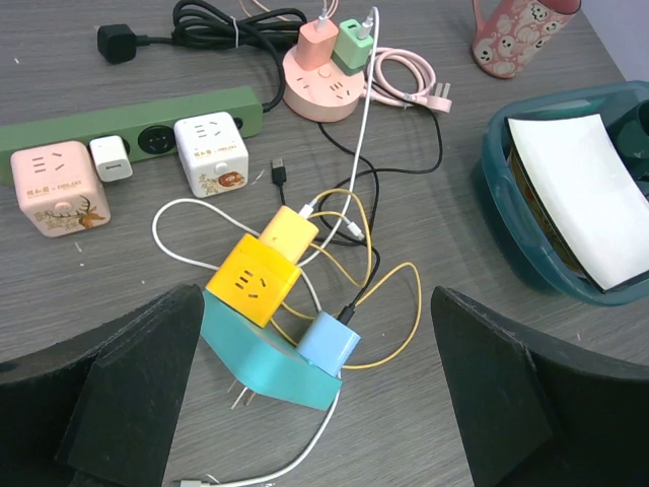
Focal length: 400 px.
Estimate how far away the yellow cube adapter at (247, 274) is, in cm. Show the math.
Real size: about 5.9 cm
Edges: (225, 259), (283, 299)
Apparent size = sqrt((283 - 225)^2 + (299 - 259)^2) = 70 px
Distance = focal length * real size / apparent size = 400 * 5.9 / 70 = 33.7 cm
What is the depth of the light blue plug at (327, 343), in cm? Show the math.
Real size: about 4.1 cm
Edges: (308, 331), (348, 357)
Apparent size = sqrt((348 - 308)^2 + (357 - 331)^2) = 48 px
Distance = focal length * real size / apparent size = 400 * 4.1 / 48 = 34.2 cm
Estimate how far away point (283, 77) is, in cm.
45.1
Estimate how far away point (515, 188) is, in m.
0.413
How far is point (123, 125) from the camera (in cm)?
36.2
